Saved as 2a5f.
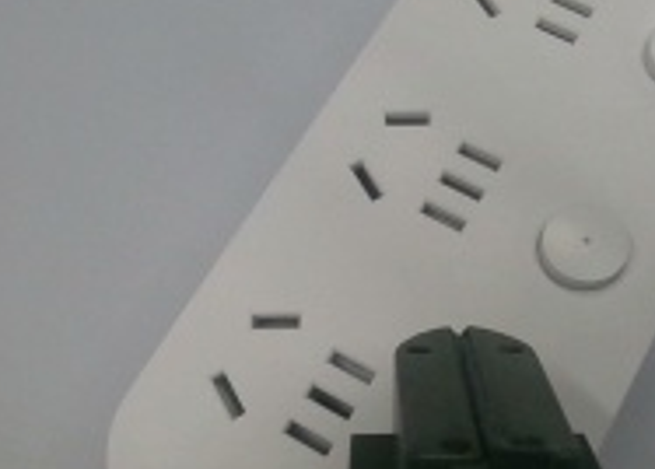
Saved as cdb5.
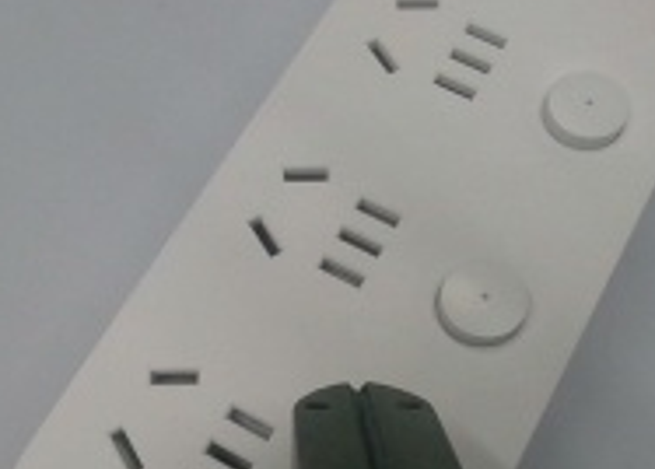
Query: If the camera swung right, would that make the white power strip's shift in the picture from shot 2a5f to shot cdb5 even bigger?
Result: Yes
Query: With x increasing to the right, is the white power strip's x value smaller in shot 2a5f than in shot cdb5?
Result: No
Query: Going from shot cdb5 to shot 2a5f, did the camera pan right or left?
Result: Left
